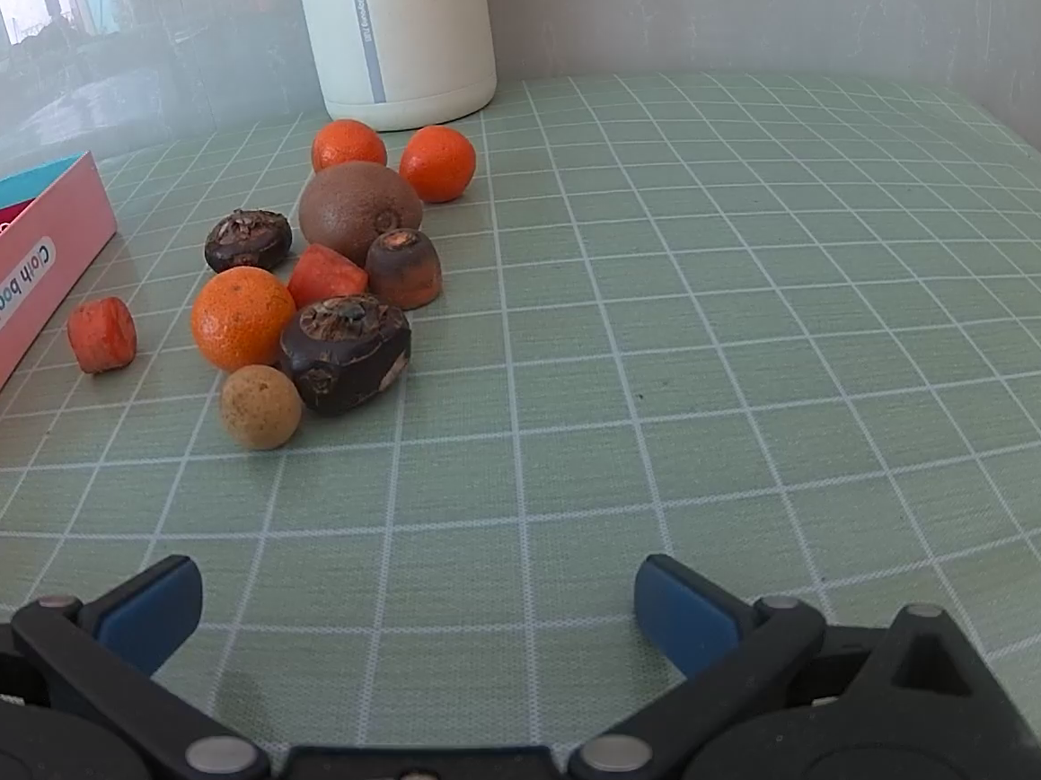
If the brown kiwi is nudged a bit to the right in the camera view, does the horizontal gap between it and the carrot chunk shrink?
No.
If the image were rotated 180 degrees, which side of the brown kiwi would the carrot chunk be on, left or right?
Right.
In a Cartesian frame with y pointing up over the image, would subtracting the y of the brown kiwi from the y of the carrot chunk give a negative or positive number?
Negative.
